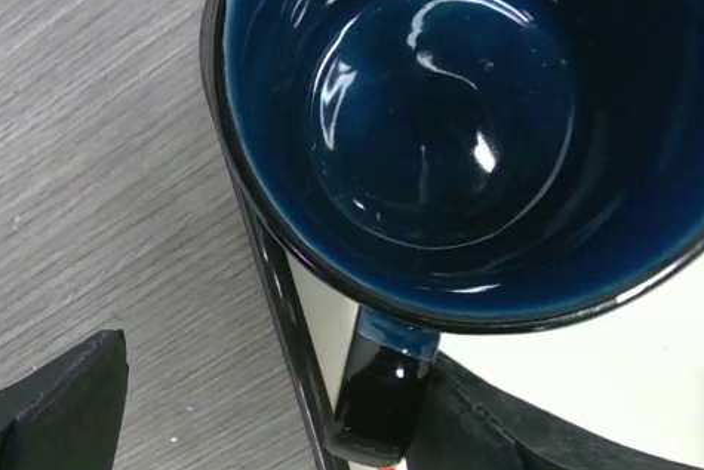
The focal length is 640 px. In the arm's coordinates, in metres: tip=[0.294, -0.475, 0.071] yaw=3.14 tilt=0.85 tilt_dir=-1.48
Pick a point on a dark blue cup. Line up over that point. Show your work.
Dark blue cup: at (501, 82)
Spot straight below the gripper: (275, 330)
Error right in the picture ≈ 0.060 m
Error up in the picture ≈ 0.065 m
Picture right, in the arm's axes = (cos(yaw), sin(yaw)) = (cos(3.14), sin(3.14)) = (-1.000, 0.002)
Picture up, in the arm's axes = (-sin(yaw), cos(yaw)) = (-0.002, -1.000)
Move = error right * picture right + error up * picture up = 0.060 * (-1.000, 0.002) + 0.065 * (-0.002, -1.000) = (-0.060, -0.065) m
Target = tip + move = (0.294, -0.475) + (-0.060, -0.065) = (0.234, -0.540) m
Distance to move = sqrt((-0.060)^2 + (-0.065)^2) = 0.088 m
Lined up before the move (within 0.02 m)? 0.088 >= 0.02, so no
